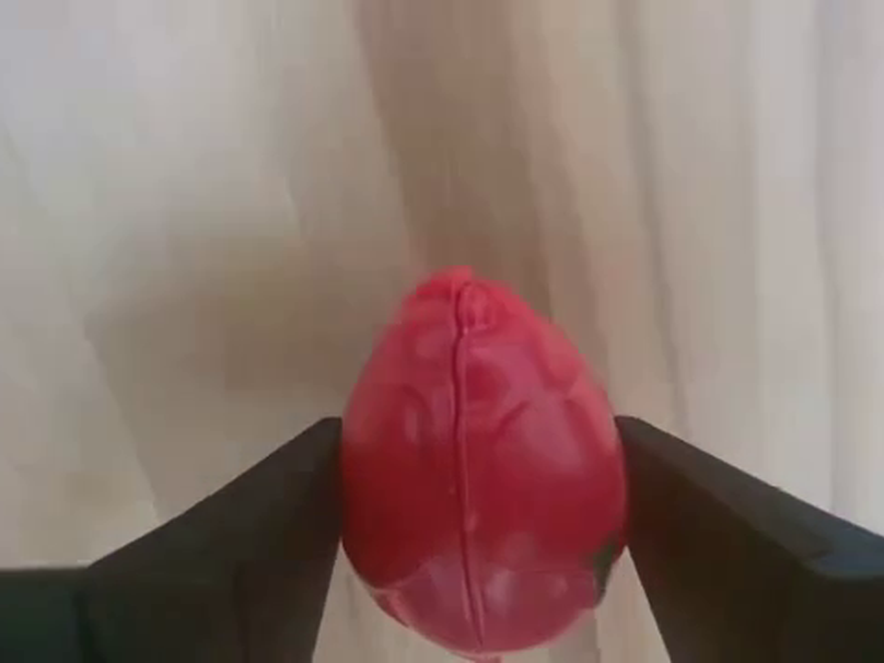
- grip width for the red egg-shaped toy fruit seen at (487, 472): 0.047 m
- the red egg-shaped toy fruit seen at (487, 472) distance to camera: 0.081 m
